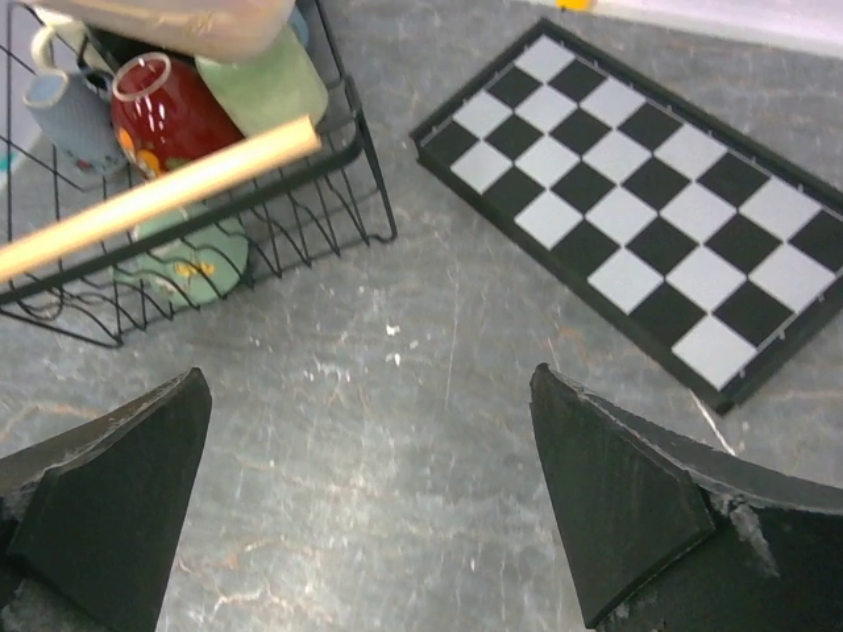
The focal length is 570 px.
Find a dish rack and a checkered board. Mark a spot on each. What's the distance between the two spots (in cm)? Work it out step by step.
Dish rack: pixel (312, 210), depth ~ 52.3 cm
Checkered board: pixel (715, 250), depth ~ 38.2 cm
Offset in the image plane ~ 29.2 cm
Depth offset = 52.3 - 38.2 = 14.1 cm
Straight-line distance = sqrt(offset in the image plane**2 + depth offset**2) = sqrt(29.2**2 + 14.1**2) = 32.4 cm
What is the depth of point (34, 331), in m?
0.559
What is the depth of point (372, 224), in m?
0.501
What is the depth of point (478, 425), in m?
0.419
